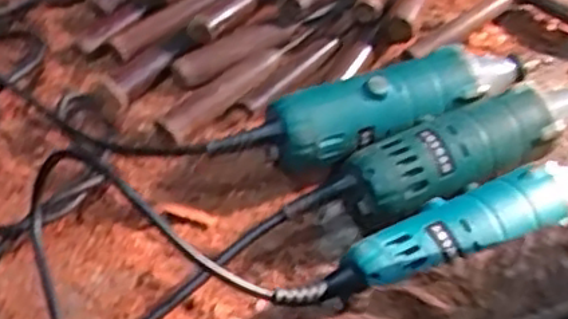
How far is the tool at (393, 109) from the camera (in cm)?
56.2
